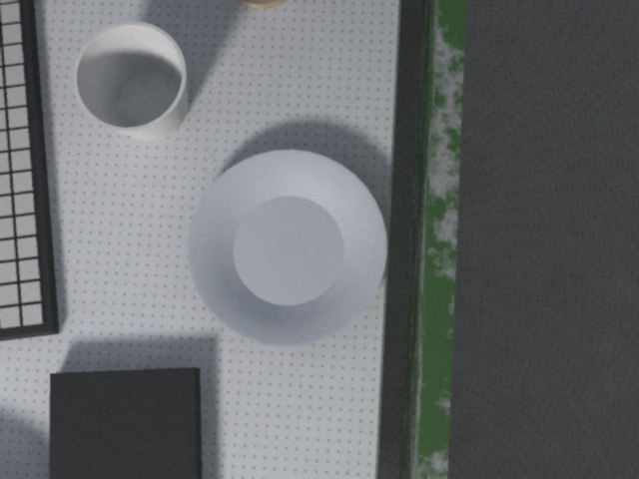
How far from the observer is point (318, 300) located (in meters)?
0.895

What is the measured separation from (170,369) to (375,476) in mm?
188

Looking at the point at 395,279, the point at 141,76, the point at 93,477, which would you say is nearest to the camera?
the point at 93,477

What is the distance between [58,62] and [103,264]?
0.186 m

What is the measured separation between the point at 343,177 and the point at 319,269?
0.263 feet

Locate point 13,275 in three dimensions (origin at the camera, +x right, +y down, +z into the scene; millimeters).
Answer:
(-256, 31, 902)

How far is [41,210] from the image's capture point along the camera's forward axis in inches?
35.93

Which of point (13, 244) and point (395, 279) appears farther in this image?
point (395, 279)

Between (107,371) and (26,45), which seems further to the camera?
(26,45)

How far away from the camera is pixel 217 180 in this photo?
2.953 ft

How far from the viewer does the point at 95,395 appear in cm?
87.6

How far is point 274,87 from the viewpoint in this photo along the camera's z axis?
0.932m

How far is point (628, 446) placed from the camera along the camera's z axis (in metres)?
1.534

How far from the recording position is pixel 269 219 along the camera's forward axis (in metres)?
0.910

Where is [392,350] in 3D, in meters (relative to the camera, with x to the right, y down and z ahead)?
(0.107, 0.163, 1.576)

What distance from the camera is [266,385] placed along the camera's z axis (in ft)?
2.925

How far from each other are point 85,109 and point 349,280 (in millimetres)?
255
